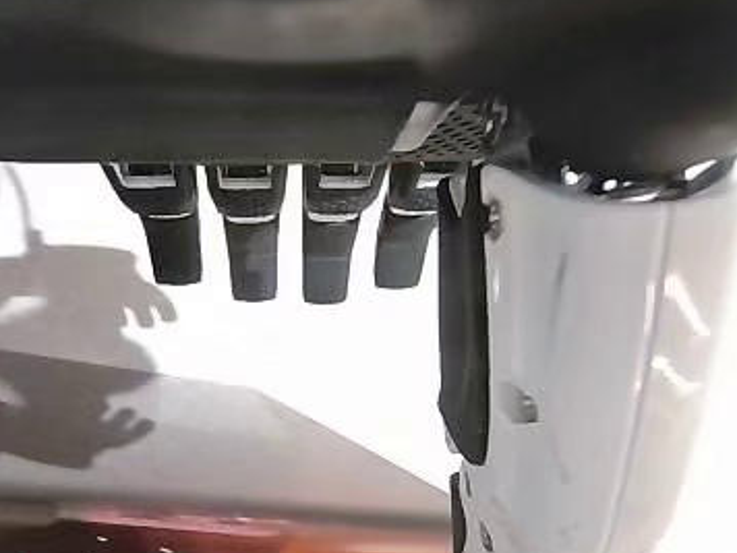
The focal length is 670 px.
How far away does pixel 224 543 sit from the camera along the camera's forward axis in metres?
0.246

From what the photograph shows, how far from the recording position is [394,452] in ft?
2.426

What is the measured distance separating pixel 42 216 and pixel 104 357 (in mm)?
135

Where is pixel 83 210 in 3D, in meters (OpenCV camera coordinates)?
(-0.257, -0.059, 0.589)

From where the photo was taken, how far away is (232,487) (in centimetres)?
28.8

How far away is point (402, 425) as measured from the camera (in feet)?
2.462

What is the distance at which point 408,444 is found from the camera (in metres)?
0.751

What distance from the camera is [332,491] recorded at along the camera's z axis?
31.7cm

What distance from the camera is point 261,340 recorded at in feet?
2.191

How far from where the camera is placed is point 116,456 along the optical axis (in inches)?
11.70

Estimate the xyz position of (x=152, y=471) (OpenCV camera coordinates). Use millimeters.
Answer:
(-98, 88, 287)

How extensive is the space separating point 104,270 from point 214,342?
12.4 cm

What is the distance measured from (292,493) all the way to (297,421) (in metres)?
0.198

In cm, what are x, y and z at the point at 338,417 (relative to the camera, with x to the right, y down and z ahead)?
(-3.3, 15.2, 70.5)

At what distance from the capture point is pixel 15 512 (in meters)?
0.209
